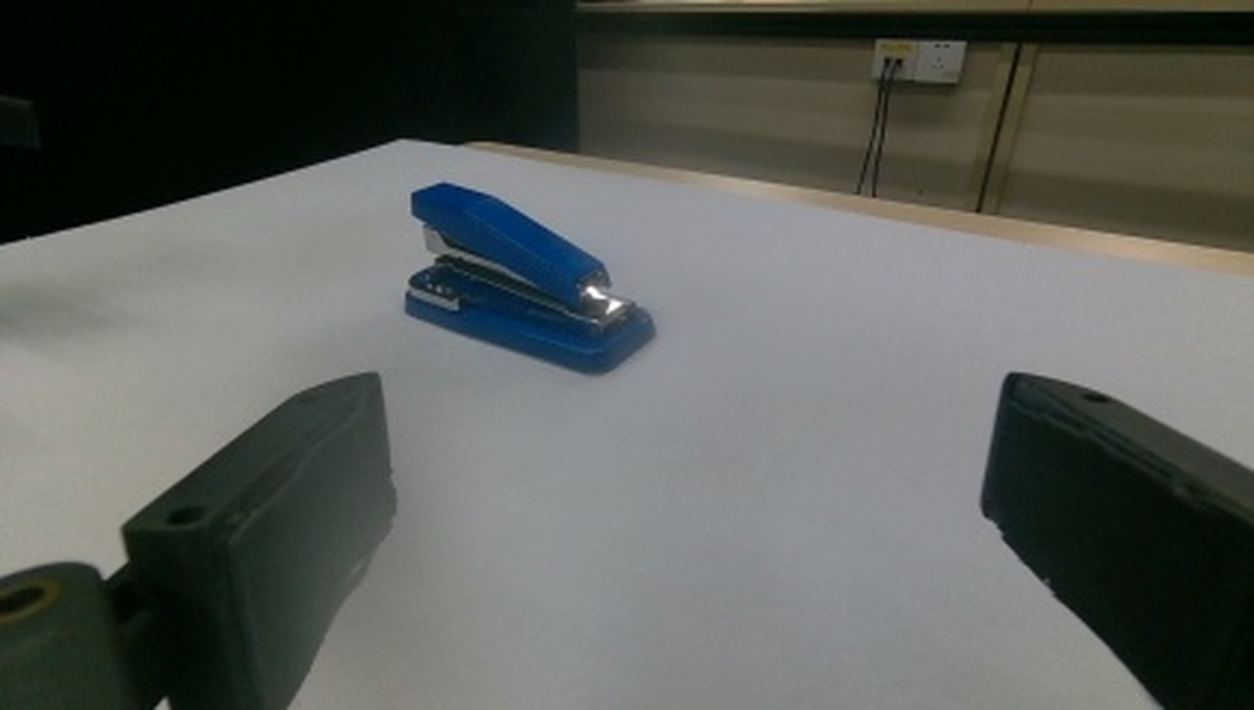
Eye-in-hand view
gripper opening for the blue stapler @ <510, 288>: 5.6 centimetres
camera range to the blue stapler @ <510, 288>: 30.6 centimetres
